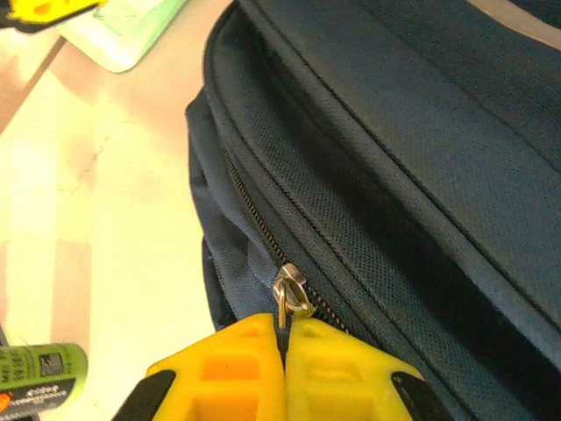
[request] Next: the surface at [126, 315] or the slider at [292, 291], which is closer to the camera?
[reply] The slider at [292, 291]
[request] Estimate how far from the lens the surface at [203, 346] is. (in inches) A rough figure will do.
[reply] About 3 inches
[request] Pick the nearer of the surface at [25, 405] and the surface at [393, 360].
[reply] The surface at [393, 360]
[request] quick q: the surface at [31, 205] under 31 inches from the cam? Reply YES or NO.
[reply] YES
